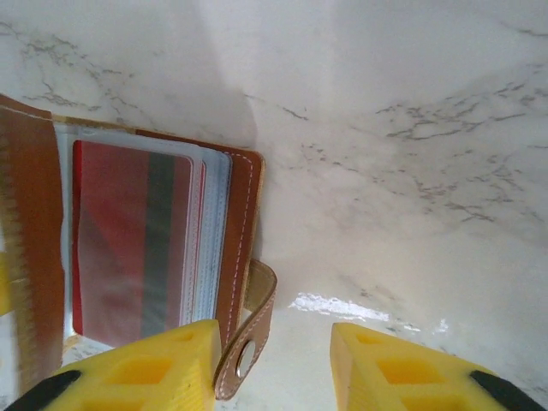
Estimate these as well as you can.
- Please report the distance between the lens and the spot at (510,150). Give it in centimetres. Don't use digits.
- ten centimetres
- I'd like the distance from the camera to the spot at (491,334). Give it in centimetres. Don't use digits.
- eleven centimetres
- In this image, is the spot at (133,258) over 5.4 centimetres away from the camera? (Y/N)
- Y
